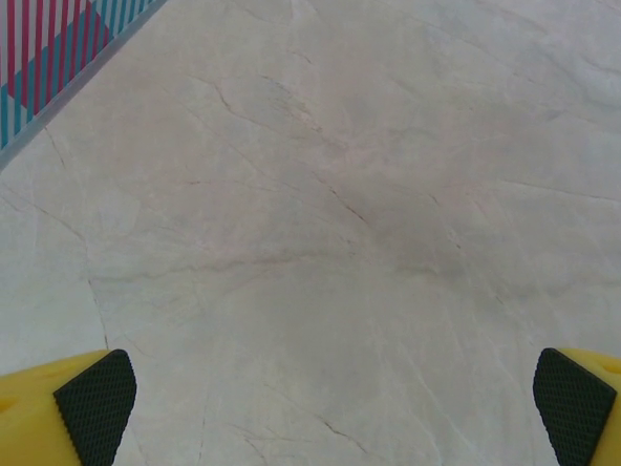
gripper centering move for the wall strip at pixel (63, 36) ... 18.9 cm left, then 6.0 cm up
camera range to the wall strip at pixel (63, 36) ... 28.8 cm
